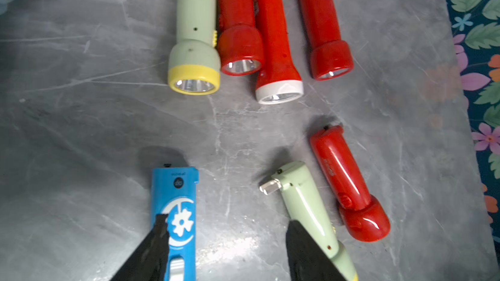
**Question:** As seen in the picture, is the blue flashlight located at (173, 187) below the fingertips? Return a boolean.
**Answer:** False.

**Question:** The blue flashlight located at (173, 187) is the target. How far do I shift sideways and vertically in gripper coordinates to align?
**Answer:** Left by 44 millimetres, then down by 26 millimetres.

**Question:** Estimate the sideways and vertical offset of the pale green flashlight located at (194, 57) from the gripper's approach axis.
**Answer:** Left by 30 millimetres, then up by 54 millimetres.

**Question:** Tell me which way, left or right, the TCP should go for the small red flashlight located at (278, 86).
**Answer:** Right.

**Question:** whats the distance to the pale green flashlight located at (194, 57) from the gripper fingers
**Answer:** Approx. 119 millimetres.

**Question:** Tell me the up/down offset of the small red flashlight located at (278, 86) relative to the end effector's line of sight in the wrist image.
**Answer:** Up by 24 millimetres.

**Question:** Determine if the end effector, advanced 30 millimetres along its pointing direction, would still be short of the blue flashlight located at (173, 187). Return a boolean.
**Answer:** True

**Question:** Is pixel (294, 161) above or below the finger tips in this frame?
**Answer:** Above.

